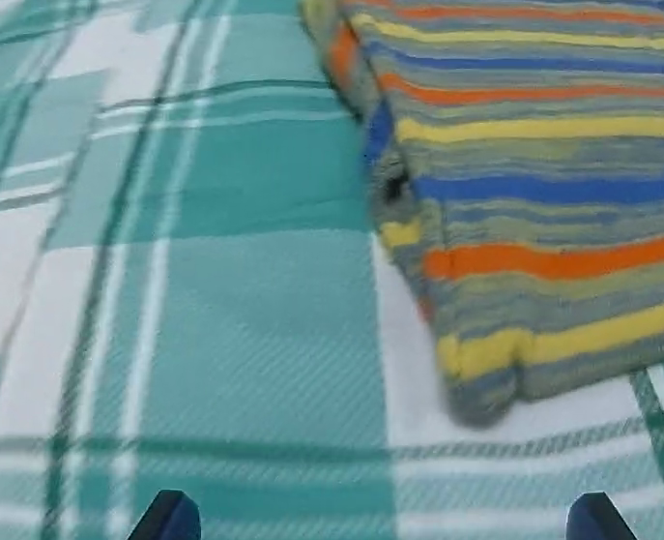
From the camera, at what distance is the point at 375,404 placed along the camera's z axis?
16.0cm

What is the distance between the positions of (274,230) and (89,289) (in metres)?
0.069

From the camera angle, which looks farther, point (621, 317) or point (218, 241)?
point (218, 241)

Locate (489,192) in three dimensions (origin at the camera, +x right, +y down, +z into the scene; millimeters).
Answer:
(50, -26, 188)

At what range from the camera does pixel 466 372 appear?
0.154 meters

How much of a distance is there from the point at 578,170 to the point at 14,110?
28.0 centimetres

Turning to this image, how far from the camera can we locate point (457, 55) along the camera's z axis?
248 millimetres

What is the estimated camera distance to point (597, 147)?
0.200 metres

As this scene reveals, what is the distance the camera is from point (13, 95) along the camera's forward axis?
0.988 ft

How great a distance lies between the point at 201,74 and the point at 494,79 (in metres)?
0.139

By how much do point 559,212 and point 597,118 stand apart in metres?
0.051

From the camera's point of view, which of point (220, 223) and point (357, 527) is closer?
point (357, 527)

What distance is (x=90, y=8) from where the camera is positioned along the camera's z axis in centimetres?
36.2

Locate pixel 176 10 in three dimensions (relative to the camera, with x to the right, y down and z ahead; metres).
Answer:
(-0.096, -0.158, 0.333)

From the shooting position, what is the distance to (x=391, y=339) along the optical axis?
173mm

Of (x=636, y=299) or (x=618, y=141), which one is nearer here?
(x=636, y=299)

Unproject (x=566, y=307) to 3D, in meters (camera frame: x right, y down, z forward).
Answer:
(0.068, 0.010, 0.165)

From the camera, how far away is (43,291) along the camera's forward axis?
0.656 feet

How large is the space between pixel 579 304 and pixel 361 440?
7.5 centimetres

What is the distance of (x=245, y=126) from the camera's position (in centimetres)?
24.9

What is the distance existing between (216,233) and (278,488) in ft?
0.315

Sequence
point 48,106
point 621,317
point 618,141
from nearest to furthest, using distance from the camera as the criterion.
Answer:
1. point 621,317
2. point 618,141
3. point 48,106

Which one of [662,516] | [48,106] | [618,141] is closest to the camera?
[662,516]
